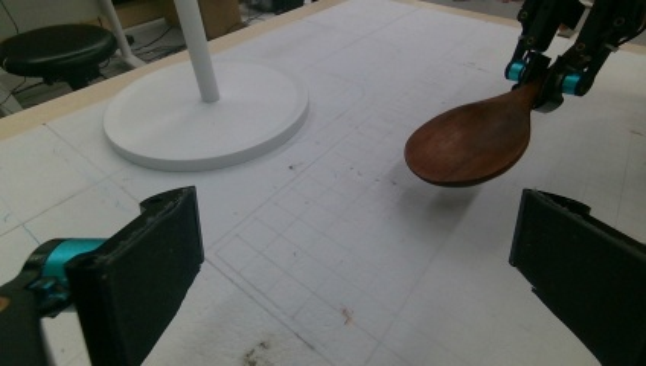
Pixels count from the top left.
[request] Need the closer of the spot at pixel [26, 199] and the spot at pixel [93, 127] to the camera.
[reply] The spot at pixel [26, 199]
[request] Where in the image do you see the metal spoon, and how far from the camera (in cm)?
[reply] Not found
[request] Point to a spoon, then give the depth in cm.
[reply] [468, 141], 23.0 centimeters
